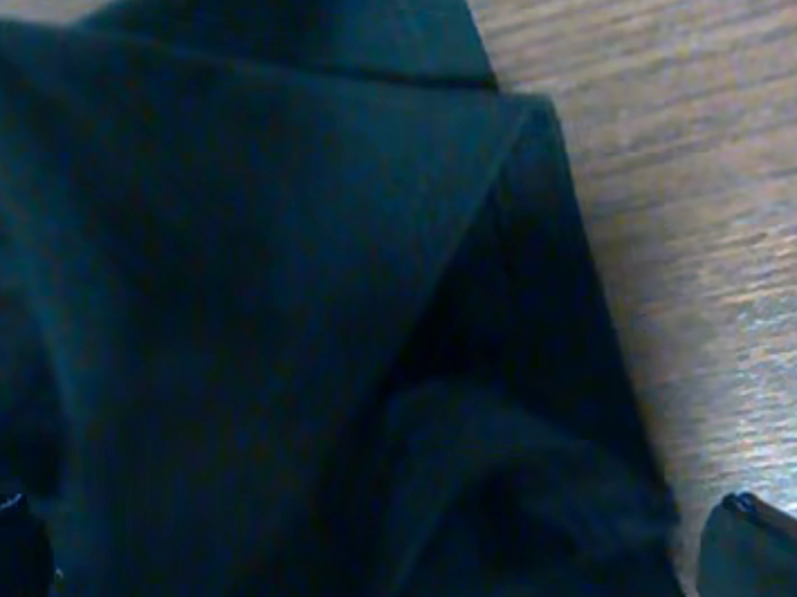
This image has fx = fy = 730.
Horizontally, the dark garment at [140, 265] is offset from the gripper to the left.
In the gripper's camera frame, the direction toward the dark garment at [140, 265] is up.
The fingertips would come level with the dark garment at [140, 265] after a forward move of 2.0 inches.
